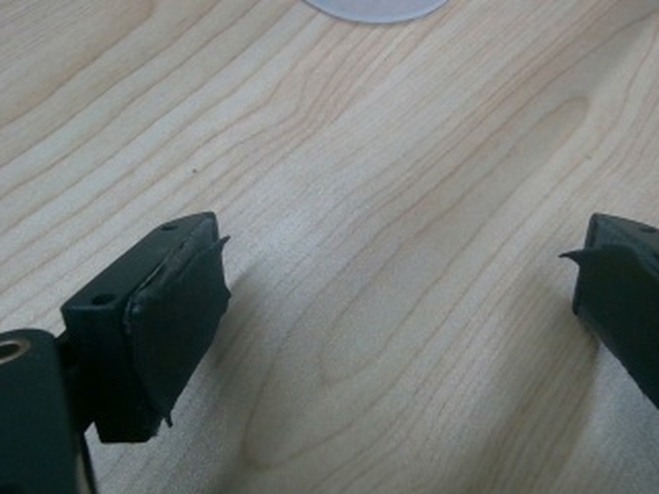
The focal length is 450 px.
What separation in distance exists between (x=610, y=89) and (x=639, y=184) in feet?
0.104

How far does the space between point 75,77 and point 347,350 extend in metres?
0.113

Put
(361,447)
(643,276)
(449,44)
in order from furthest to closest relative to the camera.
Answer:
1. (449,44)
2. (361,447)
3. (643,276)

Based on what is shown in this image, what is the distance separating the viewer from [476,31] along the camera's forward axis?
0.437 feet

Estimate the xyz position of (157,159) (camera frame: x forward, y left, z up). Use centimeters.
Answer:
(12.1, 4.5, 2.3)

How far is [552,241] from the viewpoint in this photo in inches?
4.07

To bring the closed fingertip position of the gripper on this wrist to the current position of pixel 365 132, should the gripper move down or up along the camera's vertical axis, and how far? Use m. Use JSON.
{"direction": "up", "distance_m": 0.033}

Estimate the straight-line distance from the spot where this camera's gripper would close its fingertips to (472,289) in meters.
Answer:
0.019

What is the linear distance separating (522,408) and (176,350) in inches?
2.68

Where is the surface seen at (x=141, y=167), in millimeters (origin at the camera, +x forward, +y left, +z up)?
(121, 49, 21)

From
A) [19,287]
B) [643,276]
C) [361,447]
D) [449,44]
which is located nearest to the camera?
[643,276]

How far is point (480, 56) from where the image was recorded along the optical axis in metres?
0.129

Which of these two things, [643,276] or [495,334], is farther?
[495,334]

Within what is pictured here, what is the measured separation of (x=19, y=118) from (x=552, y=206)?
0.145 m

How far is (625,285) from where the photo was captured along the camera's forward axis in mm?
72

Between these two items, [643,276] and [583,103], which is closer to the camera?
[643,276]

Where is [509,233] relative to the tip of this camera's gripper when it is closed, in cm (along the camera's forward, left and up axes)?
(-0.5, -2.4, 0.5)

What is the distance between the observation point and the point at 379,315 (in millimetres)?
99

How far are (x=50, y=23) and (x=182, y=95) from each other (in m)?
0.055

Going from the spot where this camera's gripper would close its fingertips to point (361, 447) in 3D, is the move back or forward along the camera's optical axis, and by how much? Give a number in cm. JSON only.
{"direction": "back", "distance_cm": 2.2}

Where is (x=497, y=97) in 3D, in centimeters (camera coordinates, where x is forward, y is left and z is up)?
(12.2, -4.7, 4.2)

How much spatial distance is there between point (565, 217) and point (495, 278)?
0.025m

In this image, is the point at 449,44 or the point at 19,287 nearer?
the point at 19,287

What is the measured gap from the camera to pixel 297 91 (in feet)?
0.419

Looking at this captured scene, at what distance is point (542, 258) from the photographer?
0.102m

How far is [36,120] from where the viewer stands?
130 mm

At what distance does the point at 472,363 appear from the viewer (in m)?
0.093
